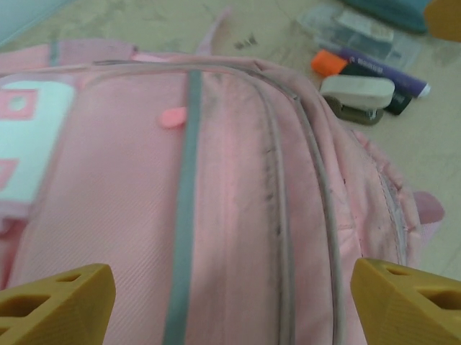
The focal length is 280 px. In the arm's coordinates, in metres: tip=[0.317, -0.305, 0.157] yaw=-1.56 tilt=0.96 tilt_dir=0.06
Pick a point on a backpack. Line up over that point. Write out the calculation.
Backpack: at (230, 215)
Where the gripper would land: (240, 290)
Error right in the image ≈ -0.004 m
Error up in the image ≈ 0.035 m
Image right, in the arm's axes = (cos(yaw), sin(yaw)) = (cos(-1.56), sin(-1.56)) = (0.011, -1.000)
Image up, in the arm's axes = (-sin(yaw), cos(yaw)) = (1.000, 0.011)
Move = error right · image right + error up · image up = -0.004 · (0.011, -1.000) + 0.035 · (1.000, 0.011) = (0.035, 0.004) m
New position = tip + move = (0.317, -0.305) + (0.035, 0.004) = (0.352, -0.301) m
Distance to move = √(0.035² + 0.004²) = 0.035 m
Lined up before moving (within 0.02 m)? 0.035 ≥ 0.02, so no
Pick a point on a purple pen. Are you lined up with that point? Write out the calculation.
Purple pen: at (400, 77)
Where the gripper would land: (240, 290)
Error right in the image ≈ 0.165 m
Error up in the image ≈ 0.208 m
Image right, in the arm's axes = (cos(yaw), sin(yaw)) = (cos(-1.56), sin(-1.56)) = (0.011, -1.000)
Image up, in the arm's axes = (-sin(yaw), cos(yaw)) = (1.000, 0.011)
Move = error right · image right + error up · image up = 0.165 · (0.011, -1.000) + 0.208 · (1.000, 0.011) = (0.210, -0.163) m
New position = tip + move = (0.317, -0.305) + (0.210, -0.163) = (0.527, -0.468) m
Distance to move = √(0.210² + (-0.163)²) = 0.266 m
Lined up (within 0.02 m)? 0.266 ≥ 0.02, so no
